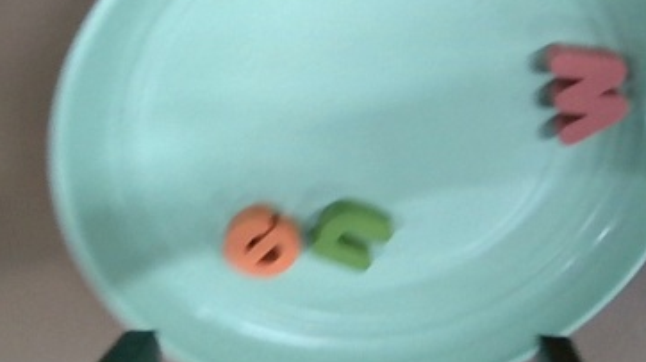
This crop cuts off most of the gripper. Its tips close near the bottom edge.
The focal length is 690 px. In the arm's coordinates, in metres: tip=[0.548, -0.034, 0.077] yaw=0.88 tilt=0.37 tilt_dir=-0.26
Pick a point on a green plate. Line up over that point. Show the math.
Green plate: pixel (325, 38)
Going straight down, the gripper lands at: (326, 178)
Gap right in the picture ≈ 0.002 m
Gap up in the picture ≈ 0.051 m
Picture right, in the arm's axes = (cos(yaw), sin(yaw)) = (cos(0.88), sin(0.88)) = (0.637, 0.771)
Picture up, in the arm's axes = (-sin(yaw), cos(yaw)) = (-0.771, 0.637)
Move = gap right * picture right + gap up * picture up = 0.002 * (0.637, 0.771) + 0.051 * (-0.771, 0.637) = (-0.038, 0.034) m
Goal = tip + move = (0.548, -0.034) + (-0.038, 0.034) = (0.510, 0.000) m
Length of the move = sqrt((-0.038)^2 + 0.034^2) = 0.051 m
Lined up already (within 0.02 m)? 0.051 >= 0.02, so no
